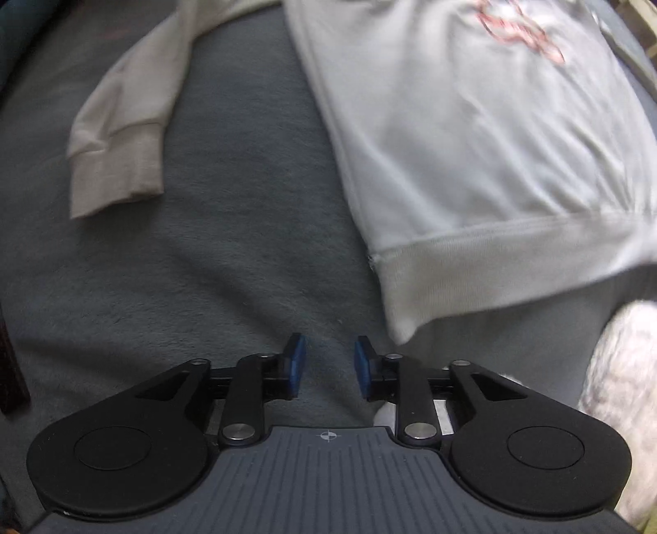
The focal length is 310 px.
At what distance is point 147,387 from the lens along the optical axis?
0.07 meters

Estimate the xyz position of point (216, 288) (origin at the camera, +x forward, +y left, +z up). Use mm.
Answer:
(186, 74, -9)

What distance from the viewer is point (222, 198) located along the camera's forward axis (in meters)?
0.19

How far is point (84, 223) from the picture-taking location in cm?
17.5

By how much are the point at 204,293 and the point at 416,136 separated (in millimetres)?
179

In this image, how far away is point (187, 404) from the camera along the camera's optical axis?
68 mm

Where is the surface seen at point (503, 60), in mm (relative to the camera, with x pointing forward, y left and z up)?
(212, -171, 213)

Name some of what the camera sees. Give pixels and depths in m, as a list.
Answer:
- sweatshirt (472, 136): 0.199 m

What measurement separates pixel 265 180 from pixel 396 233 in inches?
3.62

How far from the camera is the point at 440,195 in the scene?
7.48 inches

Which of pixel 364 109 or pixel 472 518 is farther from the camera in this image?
pixel 364 109

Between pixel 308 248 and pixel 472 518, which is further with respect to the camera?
pixel 308 248

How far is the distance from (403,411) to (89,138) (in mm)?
266

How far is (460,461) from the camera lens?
50 mm

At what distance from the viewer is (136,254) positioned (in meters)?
0.18

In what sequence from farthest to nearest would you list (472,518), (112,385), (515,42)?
(515,42) → (112,385) → (472,518)

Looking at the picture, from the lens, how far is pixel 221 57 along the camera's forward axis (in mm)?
196

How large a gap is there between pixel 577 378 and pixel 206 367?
29.3cm
